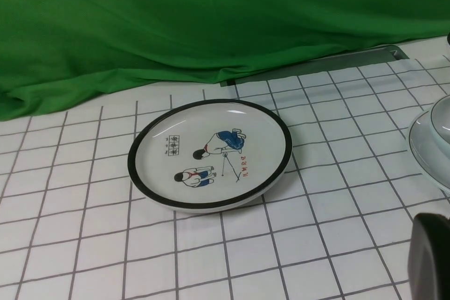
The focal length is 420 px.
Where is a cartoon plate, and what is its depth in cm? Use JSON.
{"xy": [211, 151], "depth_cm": 50.7}
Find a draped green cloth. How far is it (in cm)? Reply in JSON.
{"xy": [99, 28], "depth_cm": 58.5}
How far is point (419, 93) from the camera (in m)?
0.591
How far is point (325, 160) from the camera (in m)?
0.497
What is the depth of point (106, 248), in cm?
41.5
